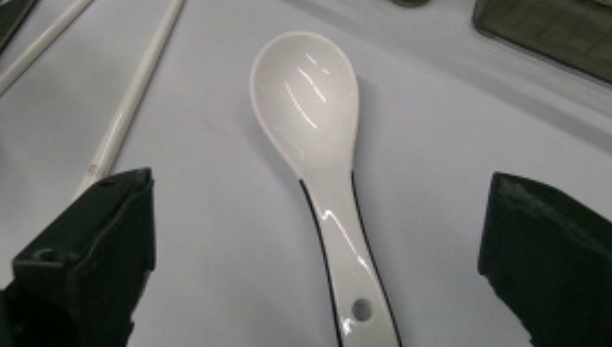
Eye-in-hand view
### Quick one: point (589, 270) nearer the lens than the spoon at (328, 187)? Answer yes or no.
yes

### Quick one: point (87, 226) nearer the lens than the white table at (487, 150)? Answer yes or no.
yes

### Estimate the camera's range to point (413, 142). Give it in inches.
The depth is 7.3 in.

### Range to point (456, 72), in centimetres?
Roughly 20.4 cm from the viewpoint.

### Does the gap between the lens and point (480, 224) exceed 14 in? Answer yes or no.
no

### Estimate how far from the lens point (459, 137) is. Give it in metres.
0.183 m, roughly.

